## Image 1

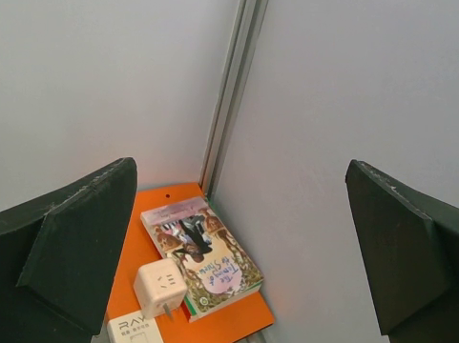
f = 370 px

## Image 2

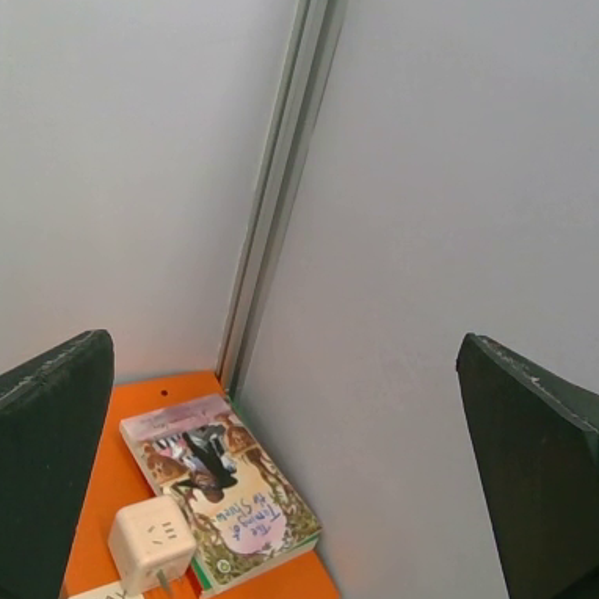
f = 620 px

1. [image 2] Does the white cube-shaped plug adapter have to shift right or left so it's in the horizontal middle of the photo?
right
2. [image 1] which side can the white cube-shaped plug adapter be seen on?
left
